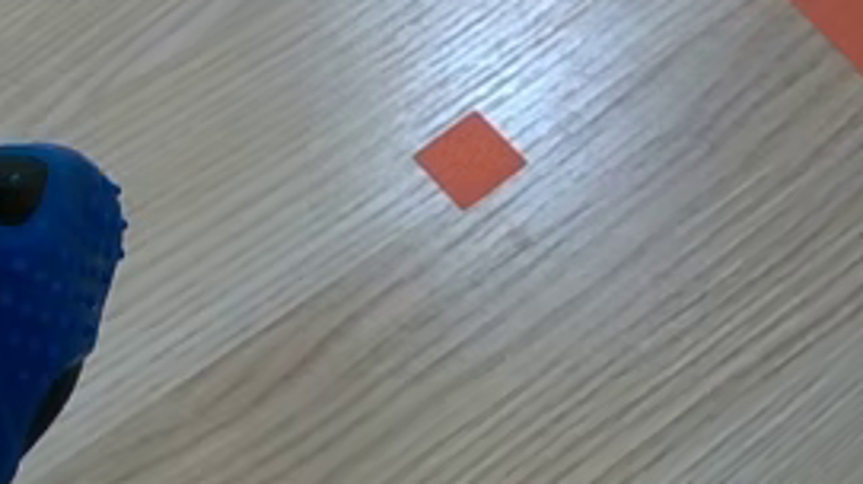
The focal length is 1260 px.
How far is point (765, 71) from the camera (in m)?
0.315
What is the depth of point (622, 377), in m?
0.285
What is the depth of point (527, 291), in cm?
29.4
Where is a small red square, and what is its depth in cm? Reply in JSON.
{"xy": [466, 157], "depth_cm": 30.9}
